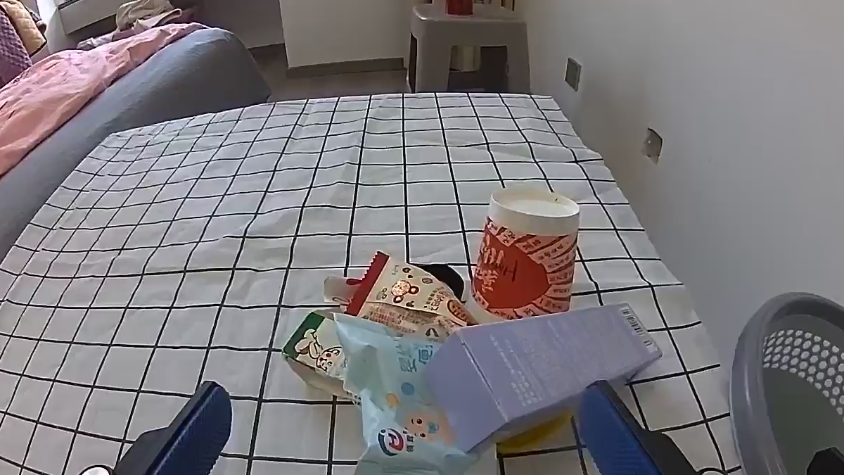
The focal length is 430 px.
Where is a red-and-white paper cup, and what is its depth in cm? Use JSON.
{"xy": [529, 239], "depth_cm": 22.4}
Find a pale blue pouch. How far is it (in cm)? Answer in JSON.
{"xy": [412, 452], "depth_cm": 15.4}
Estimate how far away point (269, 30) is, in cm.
213.0
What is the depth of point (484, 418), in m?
0.155
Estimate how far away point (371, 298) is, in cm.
25.7
